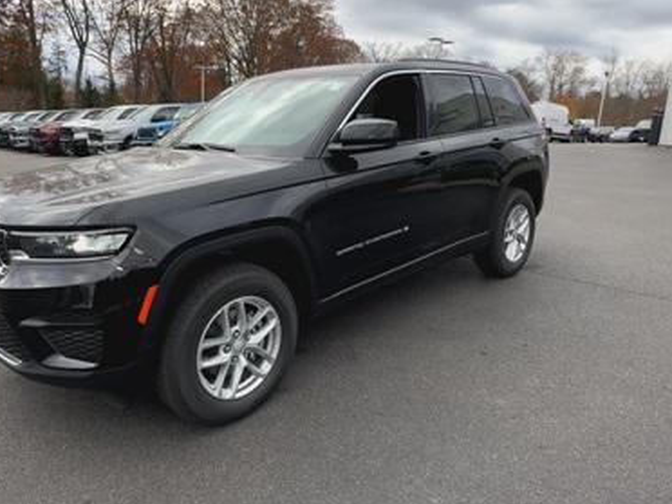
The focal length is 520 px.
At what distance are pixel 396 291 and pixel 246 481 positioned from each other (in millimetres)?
2565

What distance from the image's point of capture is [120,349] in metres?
2.21

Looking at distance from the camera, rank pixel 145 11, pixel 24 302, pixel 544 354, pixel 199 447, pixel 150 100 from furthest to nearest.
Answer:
pixel 150 100, pixel 145 11, pixel 544 354, pixel 199 447, pixel 24 302

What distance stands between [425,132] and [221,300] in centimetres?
204

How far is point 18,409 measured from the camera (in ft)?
8.97

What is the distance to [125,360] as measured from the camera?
2236 mm

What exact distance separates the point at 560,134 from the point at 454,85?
128ft

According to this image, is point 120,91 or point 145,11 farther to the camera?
point 120,91

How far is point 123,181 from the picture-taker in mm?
2517

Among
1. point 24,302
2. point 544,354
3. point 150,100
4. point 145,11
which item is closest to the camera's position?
point 24,302

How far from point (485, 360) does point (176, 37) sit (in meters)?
43.0

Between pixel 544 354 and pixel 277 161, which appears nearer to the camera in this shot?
pixel 277 161

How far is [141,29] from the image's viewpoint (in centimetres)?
3823

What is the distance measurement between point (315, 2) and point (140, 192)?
4394 centimetres

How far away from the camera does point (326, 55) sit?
44829 mm

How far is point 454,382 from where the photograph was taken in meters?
3.17

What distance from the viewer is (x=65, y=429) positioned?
2592mm

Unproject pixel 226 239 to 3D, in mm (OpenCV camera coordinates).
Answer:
(-526, -61, 2460)

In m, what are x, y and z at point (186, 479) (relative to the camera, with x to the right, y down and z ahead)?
(-0.66, 1.01, 2.30)

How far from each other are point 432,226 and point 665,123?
2361 cm

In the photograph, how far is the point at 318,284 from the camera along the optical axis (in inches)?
118

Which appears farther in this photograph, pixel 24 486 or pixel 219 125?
pixel 219 125

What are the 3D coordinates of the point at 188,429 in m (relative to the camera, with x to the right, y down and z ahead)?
(-0.75, 0.90, 2.64)
